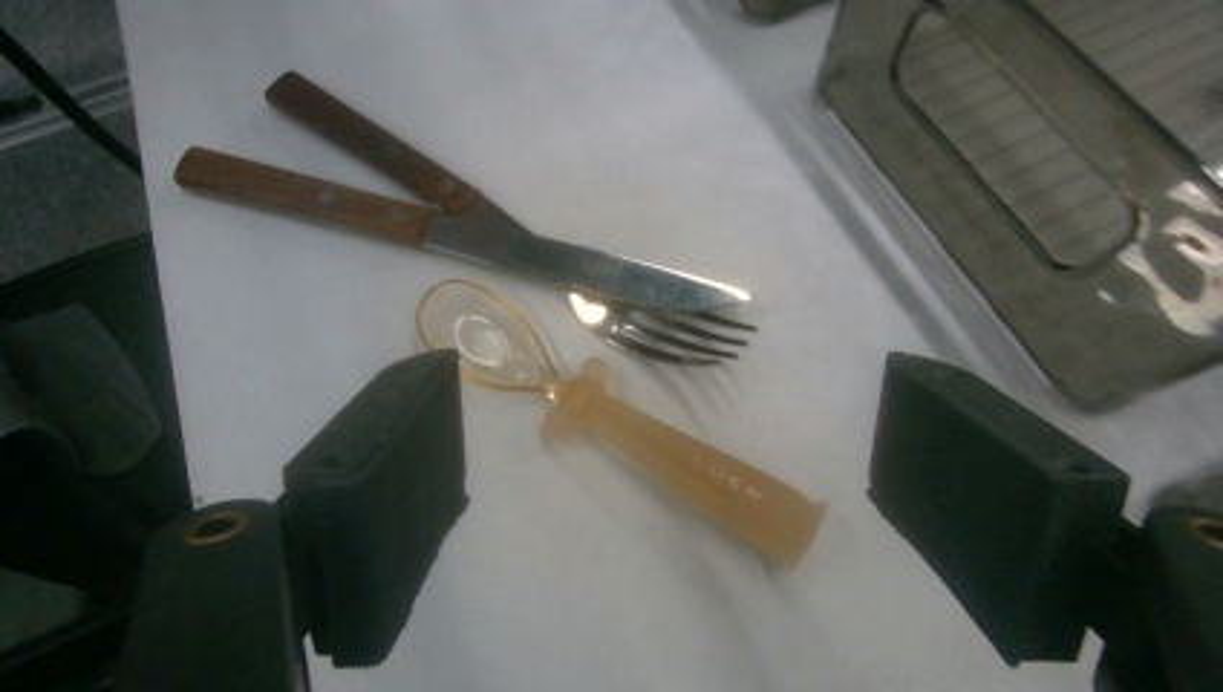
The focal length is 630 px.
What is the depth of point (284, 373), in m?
0.197
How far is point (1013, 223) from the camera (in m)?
0.175
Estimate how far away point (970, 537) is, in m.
0.078
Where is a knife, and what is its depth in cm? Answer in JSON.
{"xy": [474, 232], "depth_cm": 20.7}
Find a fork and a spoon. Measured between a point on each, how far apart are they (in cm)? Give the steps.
Fork: pixel (673, 338), depth: about 19.4 cm
Spoon: pixel (474, 324), depth: about 20.2 cm
Offset in the image plane: about 6.3 cm
Depth offset = 20.2 - 19.4 = 0.8 cm
Total distance = sqrt(offset in the image plane^2 + depth offset^2) = sqrt(6.3^2 + 0.8^2) = 6.4 cm
